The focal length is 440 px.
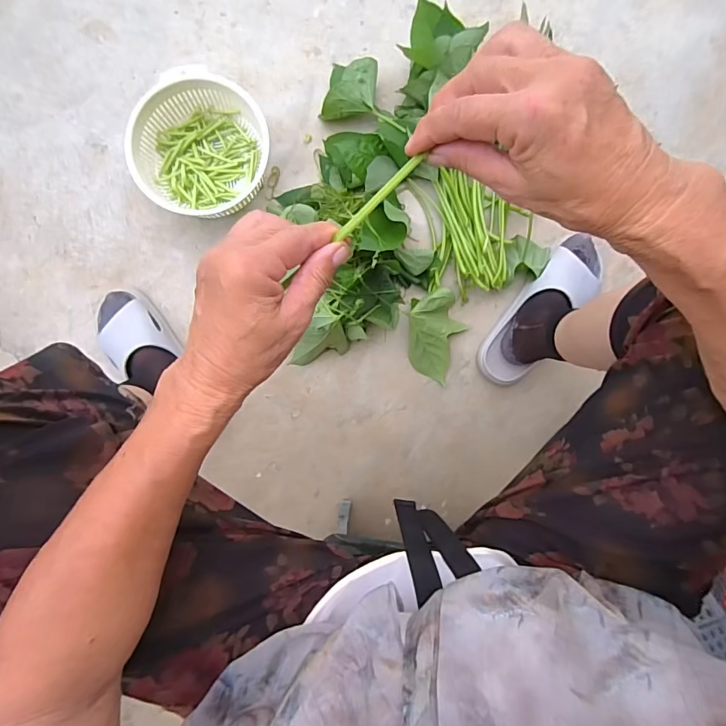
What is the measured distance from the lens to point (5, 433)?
28.5 cm

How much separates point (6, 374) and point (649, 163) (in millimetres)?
494

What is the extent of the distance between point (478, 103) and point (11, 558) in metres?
0.381

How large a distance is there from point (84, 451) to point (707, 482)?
453 mm

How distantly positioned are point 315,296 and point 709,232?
20.8cm

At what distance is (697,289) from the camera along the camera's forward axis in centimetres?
23.5

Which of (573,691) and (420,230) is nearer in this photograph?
(573,691)

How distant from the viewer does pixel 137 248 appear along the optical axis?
0.703 metres

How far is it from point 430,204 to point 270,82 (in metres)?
0.340

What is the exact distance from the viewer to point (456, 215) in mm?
699

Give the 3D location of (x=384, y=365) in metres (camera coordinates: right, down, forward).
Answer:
(0.033, 0.000, 0.732)

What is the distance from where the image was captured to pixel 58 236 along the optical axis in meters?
0.694

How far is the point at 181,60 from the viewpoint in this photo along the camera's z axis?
0.697m

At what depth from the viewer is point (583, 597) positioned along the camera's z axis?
31.7cm

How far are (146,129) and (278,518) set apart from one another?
674 millimetres

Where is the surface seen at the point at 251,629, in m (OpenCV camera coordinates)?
(-0.095, 0.221, 0.375)

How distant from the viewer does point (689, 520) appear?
1.106 feet

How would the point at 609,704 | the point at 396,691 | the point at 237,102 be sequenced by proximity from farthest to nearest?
the point at 237,102 > the point at 396,691 > the point at 609,704

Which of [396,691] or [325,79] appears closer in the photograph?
[396,691]

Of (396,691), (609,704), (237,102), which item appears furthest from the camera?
(237,102)

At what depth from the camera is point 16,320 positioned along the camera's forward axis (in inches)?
27.95

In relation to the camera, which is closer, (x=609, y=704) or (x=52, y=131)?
(x=609, y=704)

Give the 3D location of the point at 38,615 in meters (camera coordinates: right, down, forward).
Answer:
(-0.177, 0.136, 0.238)
